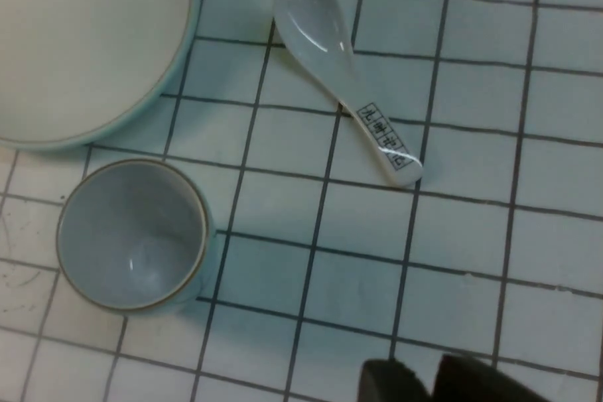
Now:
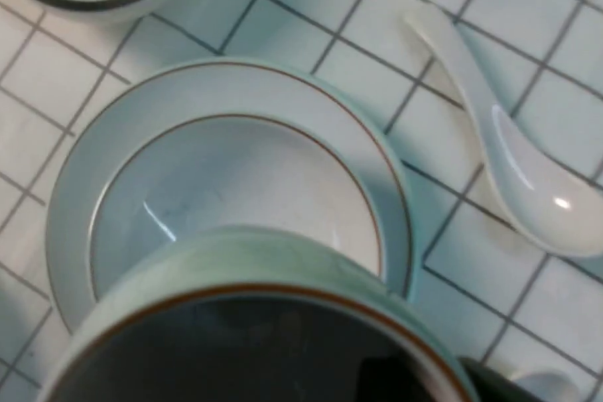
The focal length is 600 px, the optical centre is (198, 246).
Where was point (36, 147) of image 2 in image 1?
out of view
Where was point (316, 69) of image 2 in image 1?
out of view
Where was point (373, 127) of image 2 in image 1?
out of view
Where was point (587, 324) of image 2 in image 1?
out of view
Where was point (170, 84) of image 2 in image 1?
out of view
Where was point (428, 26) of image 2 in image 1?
out of view
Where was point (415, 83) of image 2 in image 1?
out of view
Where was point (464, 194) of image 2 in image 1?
out of view
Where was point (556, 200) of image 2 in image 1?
out of view
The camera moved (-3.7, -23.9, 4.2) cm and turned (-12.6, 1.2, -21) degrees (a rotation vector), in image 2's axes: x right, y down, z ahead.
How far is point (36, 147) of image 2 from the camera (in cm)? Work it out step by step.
Same point in image 1: out of view, so can't triangulate
Estimated depth ≈ 32.5 cm
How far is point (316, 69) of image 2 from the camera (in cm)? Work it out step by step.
Same point in image 1: out of view, so can't triangulate
Estimated depth ≈ 31.3 cm
